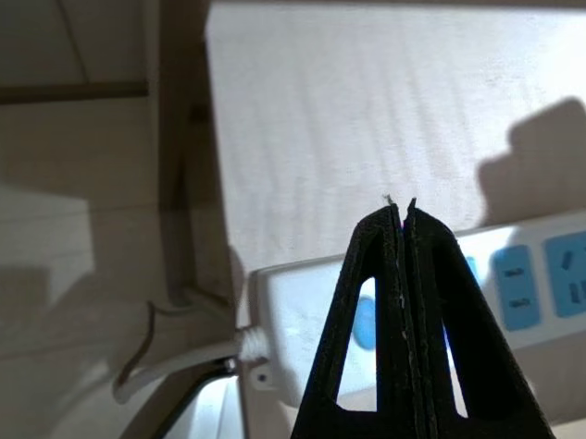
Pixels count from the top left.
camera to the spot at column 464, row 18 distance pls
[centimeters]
27.6cm
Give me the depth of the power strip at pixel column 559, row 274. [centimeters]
24.6cm
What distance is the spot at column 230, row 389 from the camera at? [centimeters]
75.1cm
